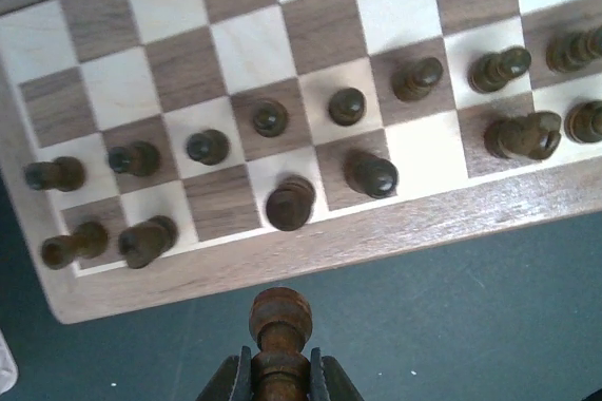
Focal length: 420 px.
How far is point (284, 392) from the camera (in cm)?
7.2
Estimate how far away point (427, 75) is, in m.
0.146
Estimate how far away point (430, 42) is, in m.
0.168
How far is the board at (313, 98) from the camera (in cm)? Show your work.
Real size: about 24.4 cm
Endpoints: (0, 165), (544, 49)
Size in the image = sqrt((544 - 0)^2 + (165 - 49)^2) = 556 px
Depth = focal length * real size / size in the image = 420 * 24.4 / 556 = 18.4 cm
